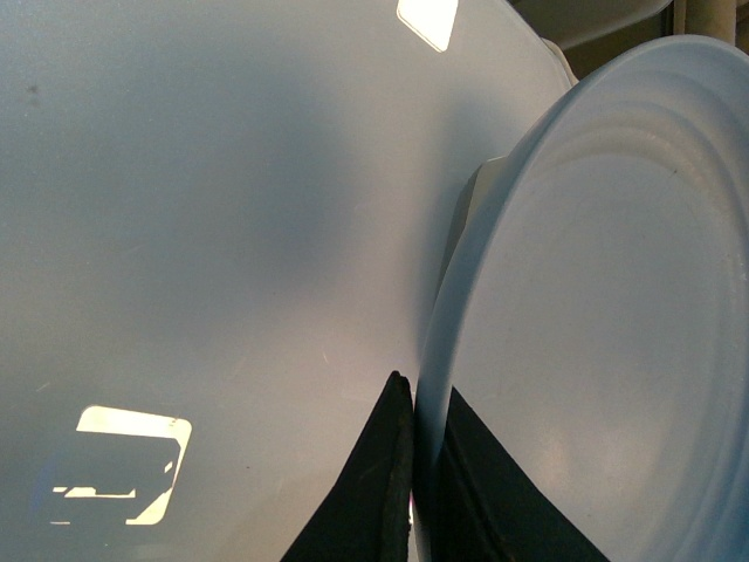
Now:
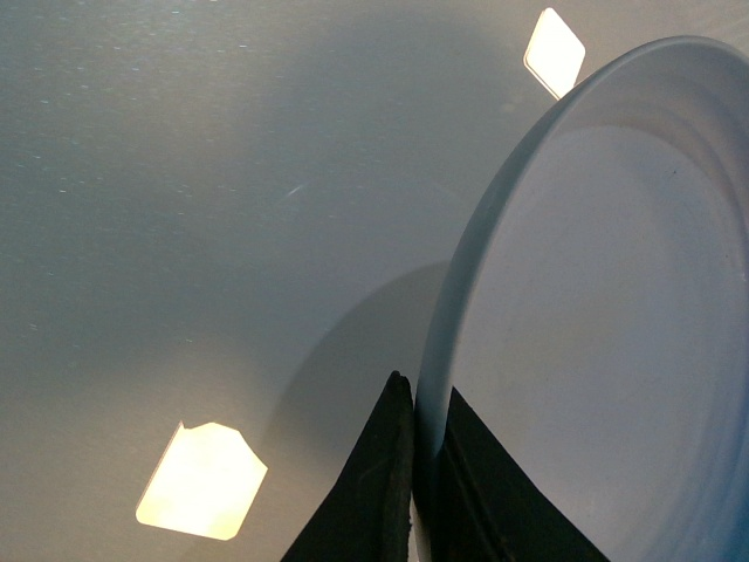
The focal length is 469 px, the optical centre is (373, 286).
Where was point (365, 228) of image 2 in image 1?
out of view
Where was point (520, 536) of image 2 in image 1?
on the gripper
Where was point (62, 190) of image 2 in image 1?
out of view
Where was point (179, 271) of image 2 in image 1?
out of view
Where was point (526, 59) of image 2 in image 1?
out of view
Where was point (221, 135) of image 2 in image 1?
out of view
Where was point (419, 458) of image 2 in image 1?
on the gripper
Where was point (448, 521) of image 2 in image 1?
on the gripper
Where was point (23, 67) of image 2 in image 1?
out of view
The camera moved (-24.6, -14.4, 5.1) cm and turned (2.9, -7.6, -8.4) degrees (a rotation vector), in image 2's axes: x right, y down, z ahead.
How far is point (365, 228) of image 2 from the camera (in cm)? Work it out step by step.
Same point in image 1: out of view, so can't triangulate
Depth by eye ≈ 17.7 cm
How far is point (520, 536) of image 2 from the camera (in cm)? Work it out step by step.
Same point in image 1: it moves with the camera, so can't triangulate
Depth by eye ≈ 6.1 cm
